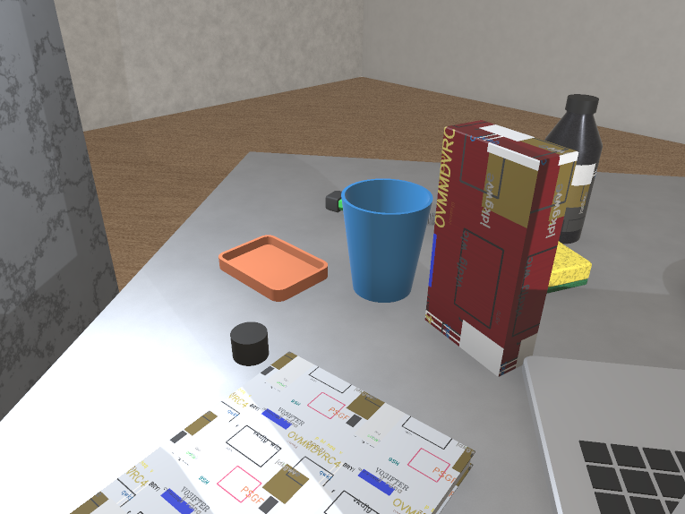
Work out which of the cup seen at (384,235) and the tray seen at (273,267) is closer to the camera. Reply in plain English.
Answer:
Should be the cup.
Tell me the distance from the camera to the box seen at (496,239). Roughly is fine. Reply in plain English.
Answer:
Roughly 38 cm from the viewpoint.
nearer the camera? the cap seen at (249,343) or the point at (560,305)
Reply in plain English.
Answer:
The cap seen at (249,343) is the nearer one.
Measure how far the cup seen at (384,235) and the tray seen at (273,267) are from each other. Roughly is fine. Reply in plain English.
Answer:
About 14 cm, straight-line.
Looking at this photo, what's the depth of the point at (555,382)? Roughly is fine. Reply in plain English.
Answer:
Its depth is about 39 cm.
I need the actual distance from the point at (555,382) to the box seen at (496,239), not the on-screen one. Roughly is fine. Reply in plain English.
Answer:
I get 11 cm.
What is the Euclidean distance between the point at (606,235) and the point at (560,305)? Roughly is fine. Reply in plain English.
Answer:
approx 17 cm
